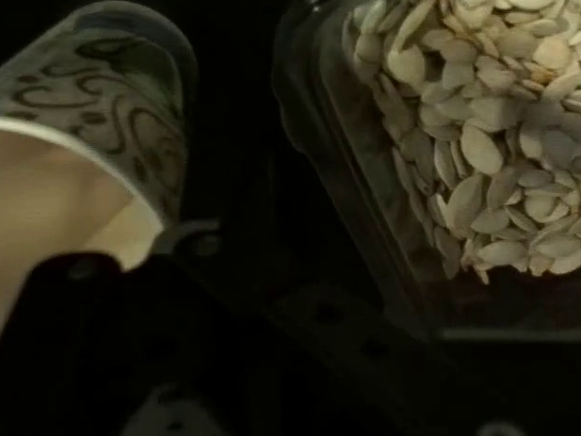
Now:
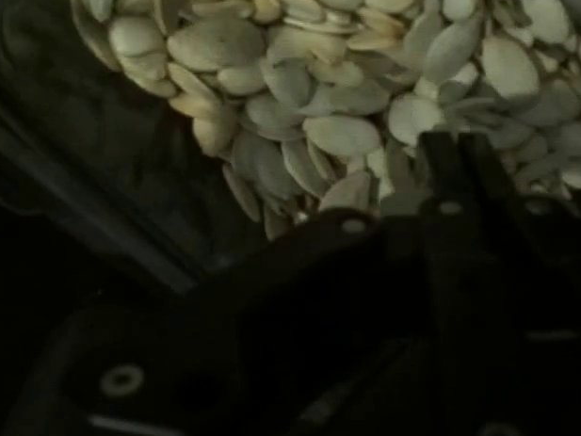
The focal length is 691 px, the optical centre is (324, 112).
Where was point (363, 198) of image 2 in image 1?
[478, 198]
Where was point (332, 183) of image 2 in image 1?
[463, 178]
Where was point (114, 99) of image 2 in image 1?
[353, 87]
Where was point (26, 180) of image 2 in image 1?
[308, 131]
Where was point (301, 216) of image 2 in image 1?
[436, 196]
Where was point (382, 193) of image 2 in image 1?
[497, 192]
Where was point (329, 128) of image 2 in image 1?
[472, 138]
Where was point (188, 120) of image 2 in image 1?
[381, 114]
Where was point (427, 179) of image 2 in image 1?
on the gripper
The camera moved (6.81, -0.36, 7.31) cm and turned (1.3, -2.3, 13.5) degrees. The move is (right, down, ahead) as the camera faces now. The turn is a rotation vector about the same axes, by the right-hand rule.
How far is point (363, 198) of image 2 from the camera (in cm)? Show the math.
Match in image 1: (478, 198)
Lens distortion: small
Corrected for the turn = (478, 198) rotated by (-1.3, 2.3, -13.5) degrees = (526, 173)
Shift in x = 526 - 363 = 163 px
Pixels from centre = 526 - 324 = 202 px
Depth = (focal length * move right - pixels from centre * move ahead) / shift = (691 * 6.81 - 202 * 7.31) / 163 = (4705.71 - 1476.62) / 163 = 3229.09 / 163 = 19.8 cm
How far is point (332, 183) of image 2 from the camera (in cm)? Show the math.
Match in image 1: (463, 178)
Lens distortion: small
Corrected for the turn = (463, 178) rotated by (-1.3, 2.3, -13.5) degrees = (506, 156)
Shift in x = 506 - 332 = 174 px
Pixels from centre = 506 - 324 = 182 px
Depth = (focal length * move right - pixels from centre * move ahead) / shift = (691 * 6.81 - 182 * 7.31) / 174 = (4705.71 - 1330.42) / 174 = 3375.29 / 174 = 19.4 cm
